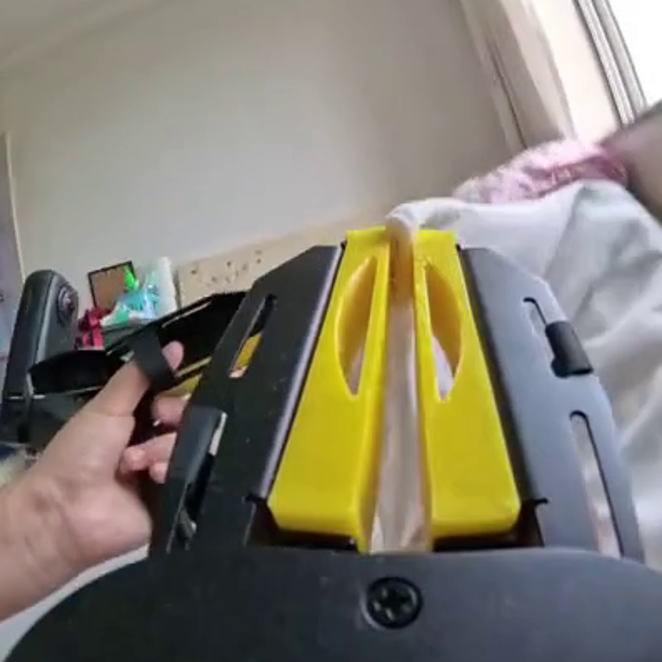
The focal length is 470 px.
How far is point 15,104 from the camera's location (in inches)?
138.17

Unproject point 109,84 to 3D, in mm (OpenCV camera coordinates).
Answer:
(-1930, -1964, 3367)

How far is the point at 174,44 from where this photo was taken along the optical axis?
127.83 inches

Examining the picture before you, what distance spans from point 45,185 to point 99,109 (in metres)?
0.802

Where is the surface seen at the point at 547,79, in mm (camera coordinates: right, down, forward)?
(1038, -1191, 1877)

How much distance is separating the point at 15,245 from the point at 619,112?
448.7 centimetres

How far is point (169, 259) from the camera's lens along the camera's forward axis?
3.430 metres

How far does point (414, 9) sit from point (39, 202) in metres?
3.478

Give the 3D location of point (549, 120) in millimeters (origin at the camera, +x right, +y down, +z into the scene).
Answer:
(1061, -1001, 1960)

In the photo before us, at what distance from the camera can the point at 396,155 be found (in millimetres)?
3085

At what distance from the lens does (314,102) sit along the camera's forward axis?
313.8cm

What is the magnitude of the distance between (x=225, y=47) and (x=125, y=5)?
1161 millimetres

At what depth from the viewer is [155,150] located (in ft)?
11.055

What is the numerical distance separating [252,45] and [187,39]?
59.0 cm

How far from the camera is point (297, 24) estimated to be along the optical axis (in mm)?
3071

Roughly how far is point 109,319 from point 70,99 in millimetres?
2043

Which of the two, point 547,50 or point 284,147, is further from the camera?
point 284,147

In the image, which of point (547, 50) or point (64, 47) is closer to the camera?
point (547, 50)

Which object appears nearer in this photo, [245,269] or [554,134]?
[554,134]

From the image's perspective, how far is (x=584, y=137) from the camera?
188.3 centimetres

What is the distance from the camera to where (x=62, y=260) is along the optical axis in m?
3.547
